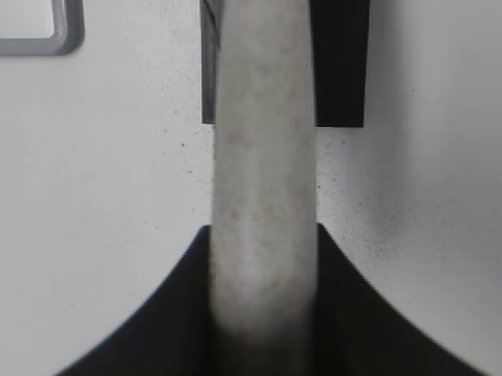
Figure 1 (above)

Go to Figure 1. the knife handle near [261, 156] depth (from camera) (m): 0.077
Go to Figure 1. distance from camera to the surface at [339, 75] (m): 0.233
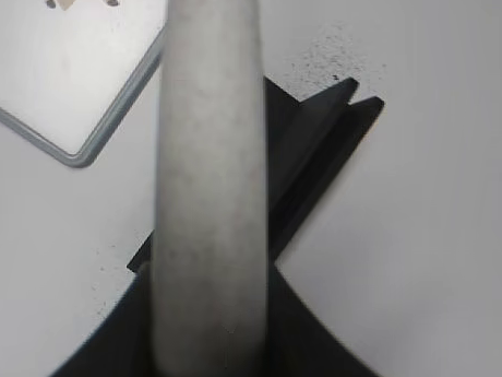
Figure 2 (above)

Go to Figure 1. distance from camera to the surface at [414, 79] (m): 0.233
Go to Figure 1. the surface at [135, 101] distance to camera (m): 0.253
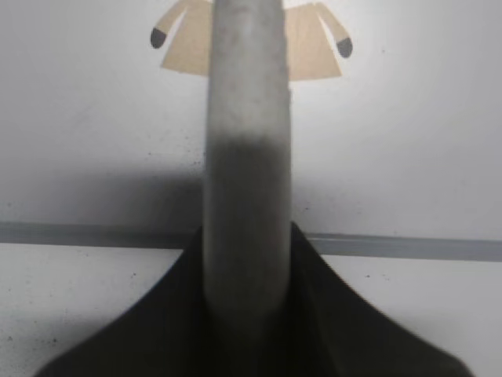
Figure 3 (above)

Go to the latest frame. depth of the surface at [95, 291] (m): 0.151
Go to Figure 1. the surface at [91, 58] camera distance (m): 0.250
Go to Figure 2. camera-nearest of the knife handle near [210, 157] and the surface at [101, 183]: knife handle near [210, 157]
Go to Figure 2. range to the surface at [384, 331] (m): 0.376
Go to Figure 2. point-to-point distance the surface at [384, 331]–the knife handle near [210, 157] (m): 0.327
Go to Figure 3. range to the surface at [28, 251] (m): 0.150
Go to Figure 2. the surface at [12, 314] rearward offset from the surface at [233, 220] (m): 0.268
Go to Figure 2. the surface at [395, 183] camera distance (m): 0.372
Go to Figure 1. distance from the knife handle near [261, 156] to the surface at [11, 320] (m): 0.268
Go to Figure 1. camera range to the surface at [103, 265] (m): 0.280
